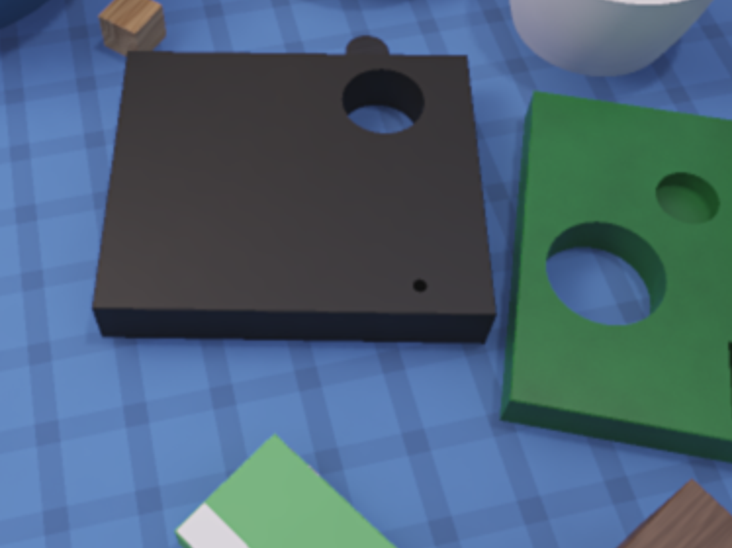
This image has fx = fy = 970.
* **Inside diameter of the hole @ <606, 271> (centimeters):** 5 cm
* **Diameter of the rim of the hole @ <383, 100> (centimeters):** 4 cm
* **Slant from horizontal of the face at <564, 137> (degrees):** 0 deg
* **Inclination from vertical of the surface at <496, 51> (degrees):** 90 deg
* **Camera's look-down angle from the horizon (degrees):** 60 deg
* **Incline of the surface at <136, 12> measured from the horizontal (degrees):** 1 deg
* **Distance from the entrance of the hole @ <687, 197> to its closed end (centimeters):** 1 cm
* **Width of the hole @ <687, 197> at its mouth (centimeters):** 3 cm
